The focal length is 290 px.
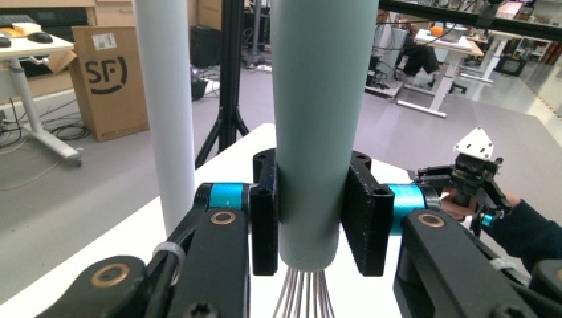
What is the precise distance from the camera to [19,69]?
146.9 cm

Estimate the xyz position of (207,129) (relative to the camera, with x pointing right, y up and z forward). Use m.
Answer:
(-0.541, 0.217, 2.146)

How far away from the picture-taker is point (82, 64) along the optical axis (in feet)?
5.025

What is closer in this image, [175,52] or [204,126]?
[175,52]

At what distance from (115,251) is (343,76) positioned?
0.511m

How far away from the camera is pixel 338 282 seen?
449 millimetres

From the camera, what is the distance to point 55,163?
61.56 inches

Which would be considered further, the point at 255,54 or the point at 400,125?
the point at 255,54

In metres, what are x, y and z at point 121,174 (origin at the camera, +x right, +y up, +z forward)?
(-0.872, -0.088, 1.571)

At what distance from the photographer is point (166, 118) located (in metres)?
0.127

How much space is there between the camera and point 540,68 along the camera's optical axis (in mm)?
5110

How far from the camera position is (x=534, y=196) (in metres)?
2.068

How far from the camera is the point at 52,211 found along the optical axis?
1.282m

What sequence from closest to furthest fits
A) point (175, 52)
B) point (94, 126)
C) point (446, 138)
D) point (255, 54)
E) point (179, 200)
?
point (175, 52) < point (179, 200) < point (94, 126) < point (446, 138) < point (255, 54)

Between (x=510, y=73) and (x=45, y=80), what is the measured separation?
22.656 ft

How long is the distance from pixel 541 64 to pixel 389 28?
3.928 m

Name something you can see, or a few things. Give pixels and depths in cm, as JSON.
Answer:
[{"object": "handle", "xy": [321, 119], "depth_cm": 7.5}]

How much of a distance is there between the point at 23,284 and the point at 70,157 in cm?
72.7
